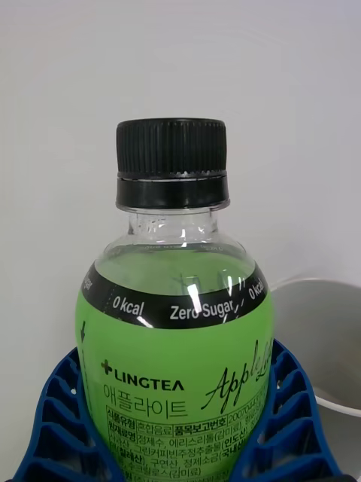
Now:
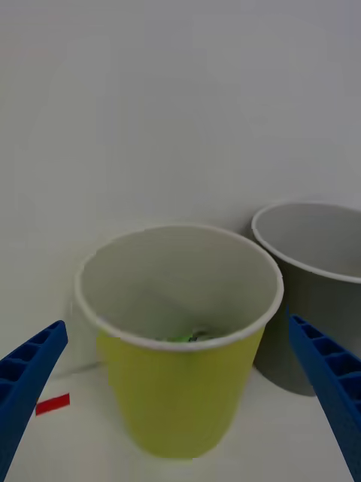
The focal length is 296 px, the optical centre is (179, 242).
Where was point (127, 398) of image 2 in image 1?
out of view
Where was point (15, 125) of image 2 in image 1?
out of view
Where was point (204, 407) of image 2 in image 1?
out of view
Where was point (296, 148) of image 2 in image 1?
[281, 240]
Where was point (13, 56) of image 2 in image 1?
out of view
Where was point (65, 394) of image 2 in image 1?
out of view
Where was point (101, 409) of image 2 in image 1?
out of view
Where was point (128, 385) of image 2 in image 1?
out of view
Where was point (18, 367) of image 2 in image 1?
on the gripper
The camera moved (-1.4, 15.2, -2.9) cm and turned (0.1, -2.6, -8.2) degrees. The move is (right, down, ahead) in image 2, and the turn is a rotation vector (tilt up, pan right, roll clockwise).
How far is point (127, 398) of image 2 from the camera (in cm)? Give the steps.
In image 1: out of view, so can't triangulate
Depth by eye ≈ 31.0 cm
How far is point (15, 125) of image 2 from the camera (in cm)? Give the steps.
In image 1: out of view, so can't triangulate
Depth by eye ≈ 29.4 cm
